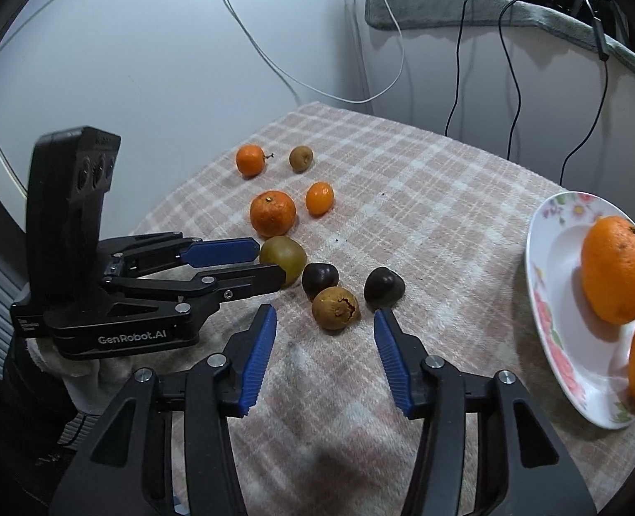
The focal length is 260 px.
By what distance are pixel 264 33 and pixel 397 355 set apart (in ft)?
1.425

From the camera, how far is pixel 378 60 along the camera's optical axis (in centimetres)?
38.3

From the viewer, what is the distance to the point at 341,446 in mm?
107

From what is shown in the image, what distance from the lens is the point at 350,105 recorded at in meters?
0.465

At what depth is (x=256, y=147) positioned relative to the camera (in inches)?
10.46

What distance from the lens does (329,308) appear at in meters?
0.138

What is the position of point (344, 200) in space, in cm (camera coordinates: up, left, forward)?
(5.0, -2.4, 21.8)

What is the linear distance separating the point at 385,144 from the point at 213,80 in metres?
0.257

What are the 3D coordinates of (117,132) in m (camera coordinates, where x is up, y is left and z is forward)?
(0.157, 0.259, 0.224)

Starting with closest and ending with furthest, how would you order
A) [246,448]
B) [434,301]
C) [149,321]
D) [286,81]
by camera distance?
1. [149,321]
2. [246,448]
3. [434,301]
4. [286,81]

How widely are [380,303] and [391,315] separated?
4.0cm

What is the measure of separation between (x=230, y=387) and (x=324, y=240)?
0.465 ft

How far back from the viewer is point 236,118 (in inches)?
13.09

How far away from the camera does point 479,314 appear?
0.131 meters

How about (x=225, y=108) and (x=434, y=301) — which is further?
(x=225, y=108)

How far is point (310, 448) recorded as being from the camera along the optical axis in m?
0.109

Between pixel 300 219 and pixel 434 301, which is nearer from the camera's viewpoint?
pixel 434 301

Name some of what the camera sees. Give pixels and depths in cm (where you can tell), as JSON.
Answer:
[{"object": "pink checked cloth", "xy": [403, 193], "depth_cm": 20.4}, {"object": "cracked brown fruit", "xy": [335, 307], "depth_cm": 13.9}, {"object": "flowered white plate", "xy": [549, 284]}]
